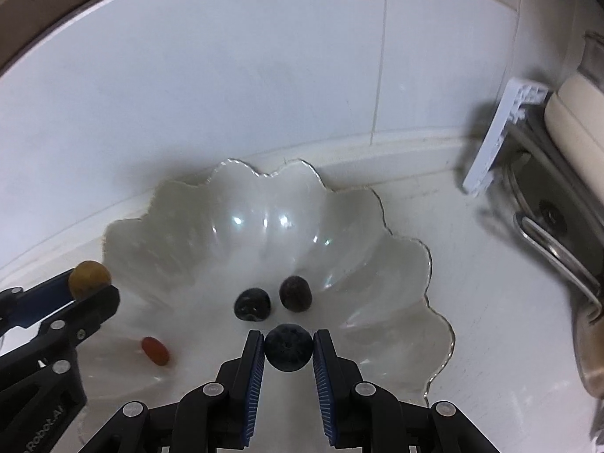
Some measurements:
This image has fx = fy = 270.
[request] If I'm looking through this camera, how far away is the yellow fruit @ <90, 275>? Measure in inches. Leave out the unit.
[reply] 4.7
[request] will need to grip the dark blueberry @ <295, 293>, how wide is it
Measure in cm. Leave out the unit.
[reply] 2.5
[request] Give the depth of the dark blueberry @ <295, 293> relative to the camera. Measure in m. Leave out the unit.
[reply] 0.207
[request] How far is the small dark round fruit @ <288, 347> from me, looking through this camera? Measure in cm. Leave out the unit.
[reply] 11.4
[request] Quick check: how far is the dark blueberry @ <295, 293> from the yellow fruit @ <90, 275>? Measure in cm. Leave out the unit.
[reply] 14.5
